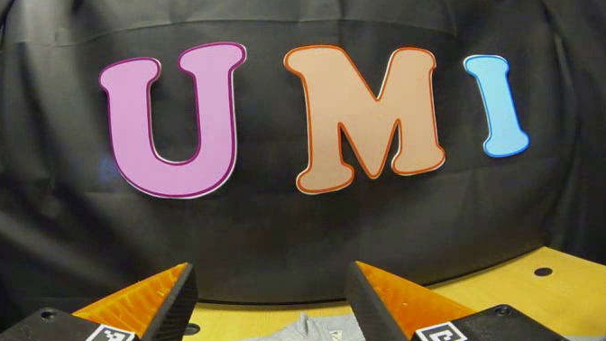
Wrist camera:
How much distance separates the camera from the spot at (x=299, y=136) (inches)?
20.5 in

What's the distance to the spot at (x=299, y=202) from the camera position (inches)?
21.0 in

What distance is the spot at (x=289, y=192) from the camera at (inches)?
20.8 in

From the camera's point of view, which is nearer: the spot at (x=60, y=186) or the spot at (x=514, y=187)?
the spot at (x=60, y=186)

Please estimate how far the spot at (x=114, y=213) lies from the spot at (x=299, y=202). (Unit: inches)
15.1 in

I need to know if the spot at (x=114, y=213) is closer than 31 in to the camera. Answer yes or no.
yes

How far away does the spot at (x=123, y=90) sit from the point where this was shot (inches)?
18.7 in

